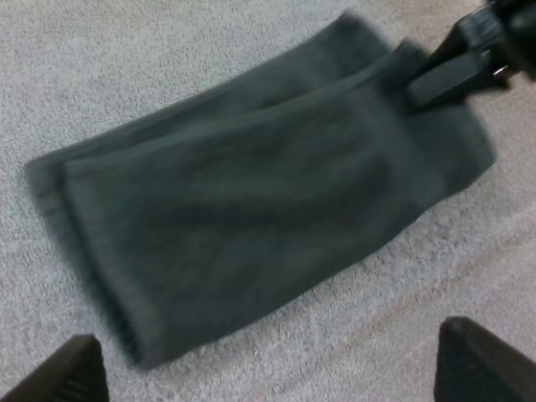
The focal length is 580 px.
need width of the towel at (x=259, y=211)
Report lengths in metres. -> 0.153 m
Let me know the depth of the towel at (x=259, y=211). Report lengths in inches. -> 14.7 in
